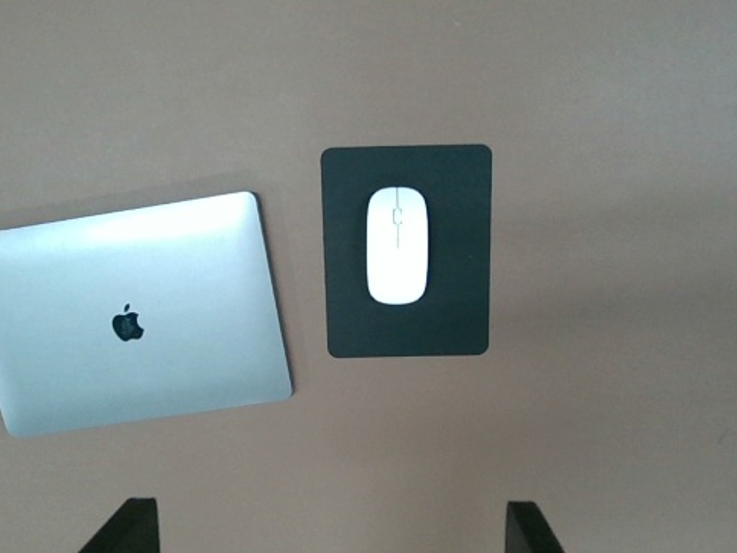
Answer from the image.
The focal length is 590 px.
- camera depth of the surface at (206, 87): 22.1 in
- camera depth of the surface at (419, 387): 24.1 in
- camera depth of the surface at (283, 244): 23.1 in
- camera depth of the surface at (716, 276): 23.5 in
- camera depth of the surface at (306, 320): 23.6 in
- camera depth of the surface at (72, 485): 24.6 in
